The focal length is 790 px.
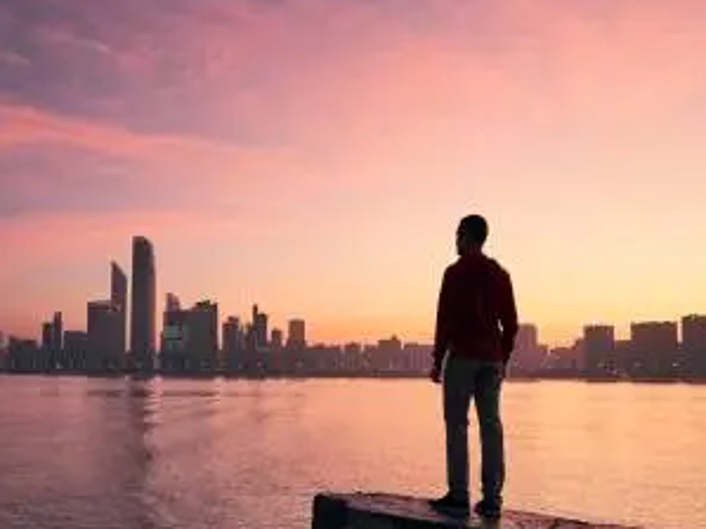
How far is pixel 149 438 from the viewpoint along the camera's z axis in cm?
4384

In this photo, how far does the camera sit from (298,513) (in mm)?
20037

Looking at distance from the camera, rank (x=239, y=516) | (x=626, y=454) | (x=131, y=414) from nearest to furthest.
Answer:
(x=239, y=516) → (x=626, y=454) → (x=131, y=414)

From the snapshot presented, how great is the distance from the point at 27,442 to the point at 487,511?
129 ft

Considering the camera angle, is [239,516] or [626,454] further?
[626,454]

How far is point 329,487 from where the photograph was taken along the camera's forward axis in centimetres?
2450

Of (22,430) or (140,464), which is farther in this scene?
(22,430)

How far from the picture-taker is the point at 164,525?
711 inches

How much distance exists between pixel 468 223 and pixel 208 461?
26.9 m

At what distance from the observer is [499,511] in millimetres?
7283

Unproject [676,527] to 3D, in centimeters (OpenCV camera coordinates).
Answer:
(765, 630, 1886)

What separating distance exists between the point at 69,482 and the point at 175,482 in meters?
3.55

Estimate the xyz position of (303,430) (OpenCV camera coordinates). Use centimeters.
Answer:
(-338, 1131, 5223)

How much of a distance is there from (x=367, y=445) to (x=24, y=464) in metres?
18.8

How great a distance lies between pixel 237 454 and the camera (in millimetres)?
35625

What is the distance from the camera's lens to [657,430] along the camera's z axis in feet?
192

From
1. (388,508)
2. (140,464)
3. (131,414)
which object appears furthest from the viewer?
(131,414)

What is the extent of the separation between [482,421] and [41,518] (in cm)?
1508

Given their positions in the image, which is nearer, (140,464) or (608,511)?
(608,511)

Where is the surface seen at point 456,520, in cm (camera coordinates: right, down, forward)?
(89, 222, 672)

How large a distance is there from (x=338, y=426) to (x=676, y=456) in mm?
26437

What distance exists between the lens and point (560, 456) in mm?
37587

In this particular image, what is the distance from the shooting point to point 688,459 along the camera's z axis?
123 ft
